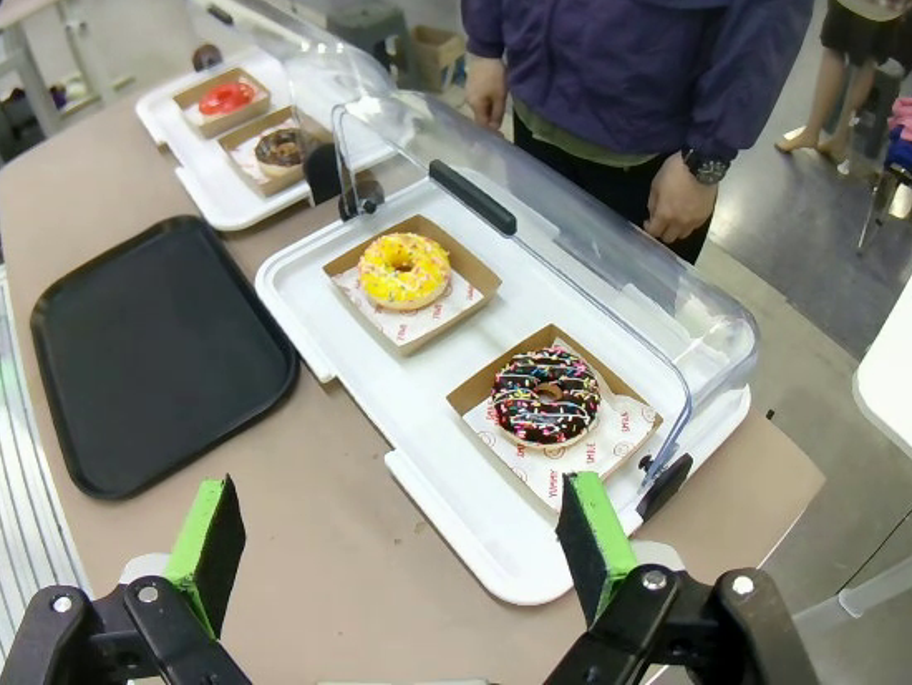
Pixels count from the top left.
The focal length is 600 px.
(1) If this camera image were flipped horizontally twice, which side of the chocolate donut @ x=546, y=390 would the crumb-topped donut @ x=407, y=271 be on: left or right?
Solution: left
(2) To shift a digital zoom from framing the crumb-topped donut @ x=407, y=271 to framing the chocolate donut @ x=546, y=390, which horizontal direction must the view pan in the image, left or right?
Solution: right
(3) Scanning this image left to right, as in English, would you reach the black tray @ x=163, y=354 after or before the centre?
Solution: before
